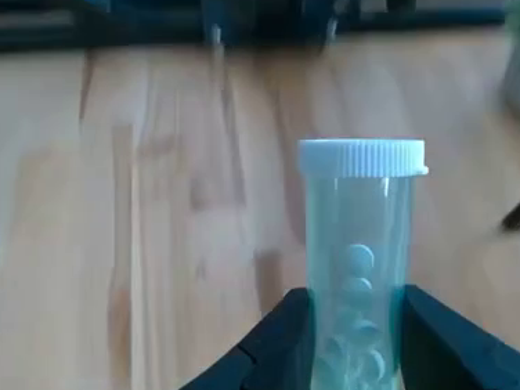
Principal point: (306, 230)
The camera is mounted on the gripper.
so where's the white-capped teal bottle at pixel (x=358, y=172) relative to the camera? x, y, z please, in cm, axes x right, y down, z forward.
Answer: (0.9, -1.1, 9.1)
